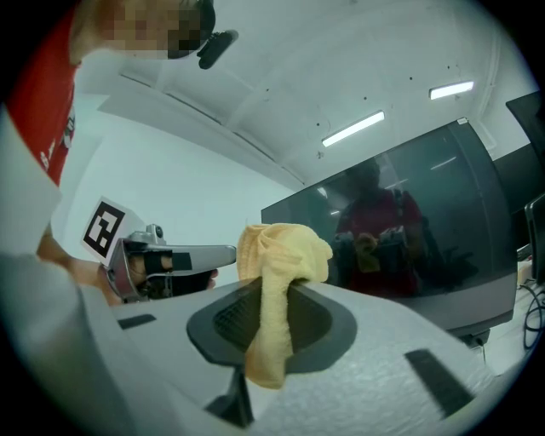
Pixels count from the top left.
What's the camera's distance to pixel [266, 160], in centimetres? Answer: Depth: 300.5 centimetres.
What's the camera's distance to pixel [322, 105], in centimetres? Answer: Depth: 189.7 centimetres.
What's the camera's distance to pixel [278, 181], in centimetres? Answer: Depth: 320.7 centimetres.
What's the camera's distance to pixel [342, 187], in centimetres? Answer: Depth: 28.6 centimetres.
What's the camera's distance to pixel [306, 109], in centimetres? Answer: Depth: 202.1 centimetres.
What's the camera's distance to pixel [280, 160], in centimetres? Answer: Depth: 321.0 centimetres.
